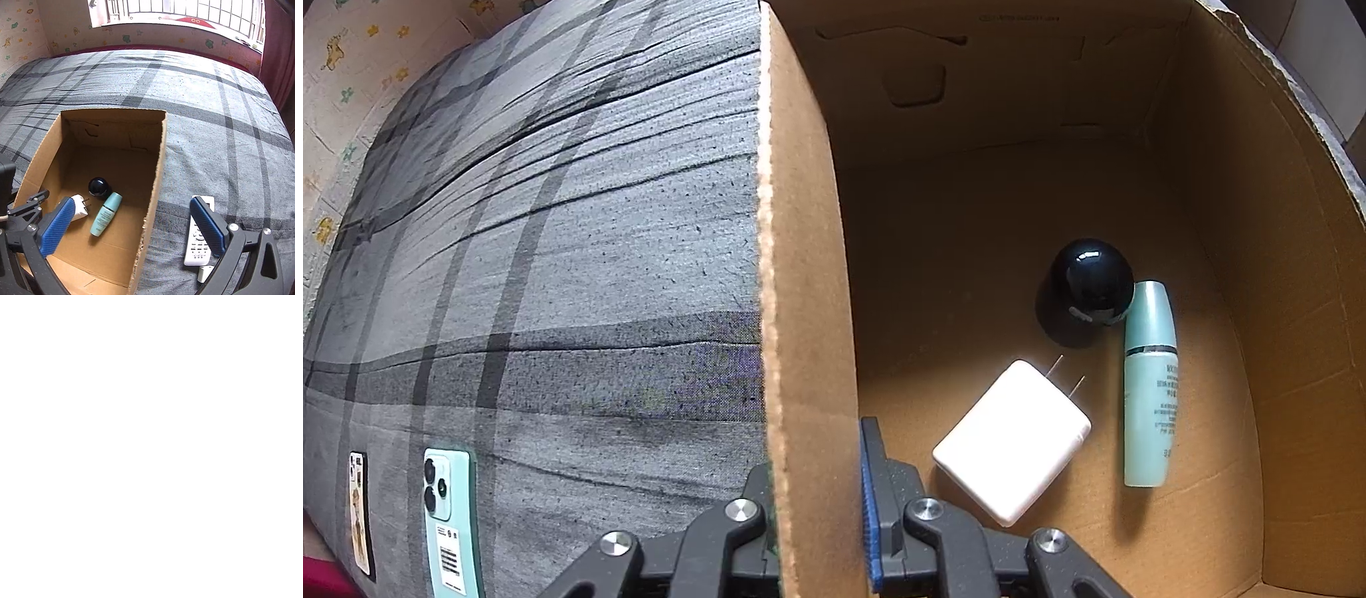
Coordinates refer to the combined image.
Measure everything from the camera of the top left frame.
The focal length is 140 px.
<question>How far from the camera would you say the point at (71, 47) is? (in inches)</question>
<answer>Approx. 41.5 inches</answer>
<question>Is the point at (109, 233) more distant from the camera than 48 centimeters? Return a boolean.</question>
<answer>False</answer>
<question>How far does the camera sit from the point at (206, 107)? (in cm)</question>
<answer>Approx. 41.5 centimeters</answer>
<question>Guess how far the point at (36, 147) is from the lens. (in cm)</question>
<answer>Approx. 32.9 centimeters</answer>
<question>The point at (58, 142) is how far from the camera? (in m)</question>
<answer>Approx. 0.239 meters</answer>
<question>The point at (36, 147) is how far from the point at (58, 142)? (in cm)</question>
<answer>Approx. 18.0 centimeters</answer>
